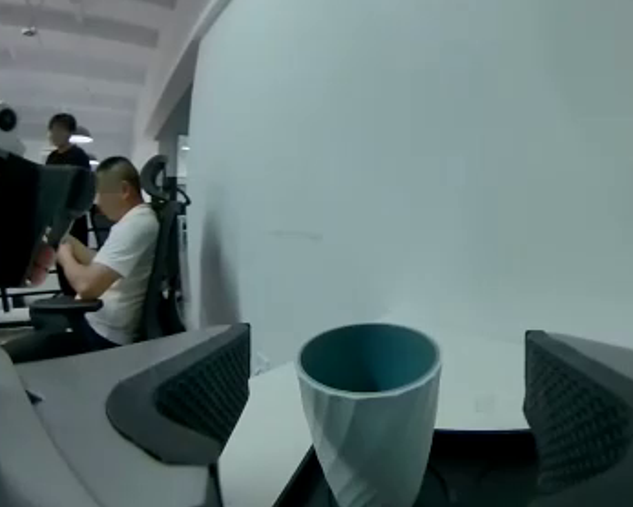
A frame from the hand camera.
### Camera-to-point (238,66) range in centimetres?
99.6 cm

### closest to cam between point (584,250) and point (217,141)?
point (584,250)

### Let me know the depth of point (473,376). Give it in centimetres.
31.9 cm

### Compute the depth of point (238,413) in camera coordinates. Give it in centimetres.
9.0 cm

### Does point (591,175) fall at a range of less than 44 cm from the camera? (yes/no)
yes

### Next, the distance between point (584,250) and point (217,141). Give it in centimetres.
134.8 cm

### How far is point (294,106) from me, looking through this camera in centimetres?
69.9 cm

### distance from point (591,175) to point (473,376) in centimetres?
30.4 cm

